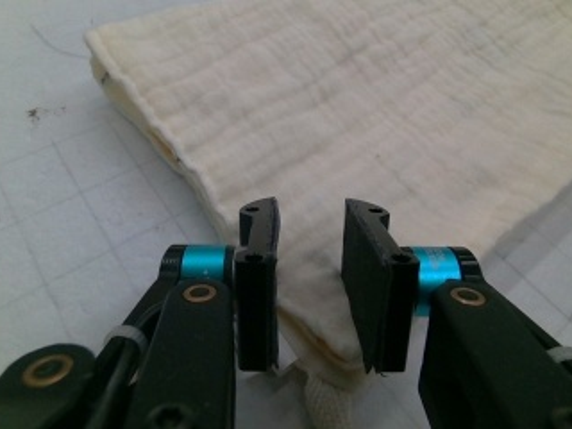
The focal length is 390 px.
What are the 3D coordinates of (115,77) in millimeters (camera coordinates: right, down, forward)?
(-58, -47, 130)

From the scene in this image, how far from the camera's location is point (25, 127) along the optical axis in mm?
134

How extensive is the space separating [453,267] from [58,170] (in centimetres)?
12.2

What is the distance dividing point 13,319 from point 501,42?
0.231 metres

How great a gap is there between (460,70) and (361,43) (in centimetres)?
4.8

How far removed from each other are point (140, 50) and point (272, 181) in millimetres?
67

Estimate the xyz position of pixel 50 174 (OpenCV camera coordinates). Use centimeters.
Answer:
(-7.7, -1.3, 12.5)

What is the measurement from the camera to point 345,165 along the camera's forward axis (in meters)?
0.142

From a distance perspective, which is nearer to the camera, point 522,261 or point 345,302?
point 345,302

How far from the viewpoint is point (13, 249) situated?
110mm

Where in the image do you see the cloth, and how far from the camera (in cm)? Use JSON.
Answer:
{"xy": [394, 115], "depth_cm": 15.9}

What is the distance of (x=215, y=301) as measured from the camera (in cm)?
6.6

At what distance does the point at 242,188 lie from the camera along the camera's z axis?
0.418 feet

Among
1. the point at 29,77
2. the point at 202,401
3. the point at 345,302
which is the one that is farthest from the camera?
the point at 29,77

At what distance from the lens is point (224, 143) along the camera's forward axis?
133 mm

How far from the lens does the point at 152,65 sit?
5.34 inches

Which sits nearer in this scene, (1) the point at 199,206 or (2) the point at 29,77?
(1) the point at 199,206

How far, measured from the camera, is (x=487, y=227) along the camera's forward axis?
5.27 inches
